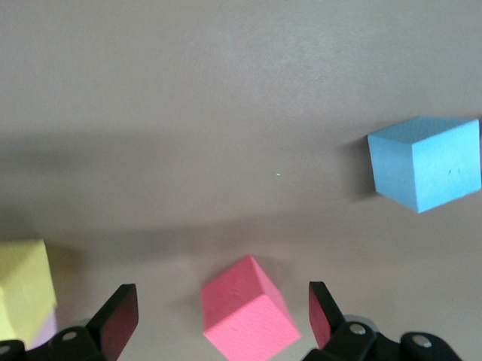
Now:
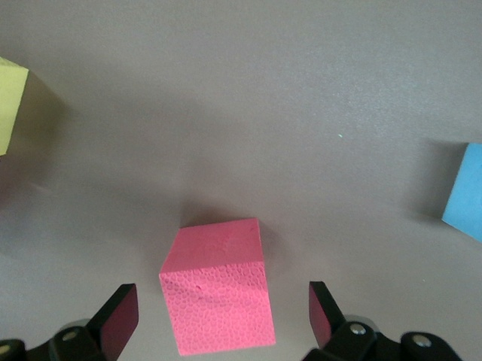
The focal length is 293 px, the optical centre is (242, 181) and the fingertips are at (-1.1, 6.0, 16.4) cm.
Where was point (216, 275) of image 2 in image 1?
[241, 316]
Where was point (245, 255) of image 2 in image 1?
[252, 293]
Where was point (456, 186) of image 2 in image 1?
[374, 167]
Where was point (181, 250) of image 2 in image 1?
[210, 308]
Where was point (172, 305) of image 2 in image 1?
[223, 348]
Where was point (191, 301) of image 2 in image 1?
[233, 339]
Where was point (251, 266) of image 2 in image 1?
[260, 300]
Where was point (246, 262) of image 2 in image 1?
[255, 299]
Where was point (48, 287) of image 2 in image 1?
out of view
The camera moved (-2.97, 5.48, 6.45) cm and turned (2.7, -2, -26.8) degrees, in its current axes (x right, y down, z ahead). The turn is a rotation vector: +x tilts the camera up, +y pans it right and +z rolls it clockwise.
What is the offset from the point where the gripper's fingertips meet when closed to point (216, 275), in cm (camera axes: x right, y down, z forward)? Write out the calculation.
Same point in image 1: (241, 316)
Lens distortion: small
Corrected for the turn = (241, 316) rotated by (-2.7, 2, 26.8) degrees = (186, 319)
Parallax in y = 319 - 275 = 44 px
Pixels from centre = 319 - 181 = 138 px
Depth = (focal length * move down - pixels from centre * move ahead) / parallax = (293 * 5.48 - 138 * 6.45) / 44 = (1605.64 - 890.1) / 44 = 715.54 / 44 = 16.3 cm
Right of the camera = (x - centre x) * depth / focal length = (216 - 242) * 16.3 / 293 = -1.4 cm
Down from the camera = (y - centre y) * depth / focal length = (275 - 181) * 16.3 / 293 = 5.2 cm
From the fingertips = (right, down, depth) - fingertips = (-1.4, 5.2, 16.3) - (-1.1, 6.0, 16.4) = (-0.3, -0.8, -0.1) cm
If I closed now, would that point be between the fingertips? yes
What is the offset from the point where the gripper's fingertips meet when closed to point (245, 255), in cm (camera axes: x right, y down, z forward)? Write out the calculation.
Same point in image 1: (252, 293)
Lens distortion: small
Corrected for the turn = (252, 293) rotated by (-2.7, 2, 26.8) degrees = (206, 303)
Parallax in y = 303 - 255 = 48 px
Pixels from centre = 303 - 181 = 122 px
Depth = (focal length * move down - pixels from centre * move ahead) / parallax = (293 * 5.48 - 122 * 6.45) / 48 = (1605.64 - 786.9) / 48 = 818.74 / 48 = 17.1 cm
Right of the camera = (x - centre x) * depth / focal length = (245 - 242) * 17.1 / 293 = 0.2 cm
Down from the camera = (y - centre y) * depth / focal length = (255 - 181) * 17.1 / 293 = 4.3 cm
From the fingertips = (right, down, depth) - fingertips = (0.2, 4.3, 17.1) - (-1.1, 6.0, 16.4) = (1.3, -1.7, 0.7) cm
If I closed now, would that point be between the fingertips? maybe
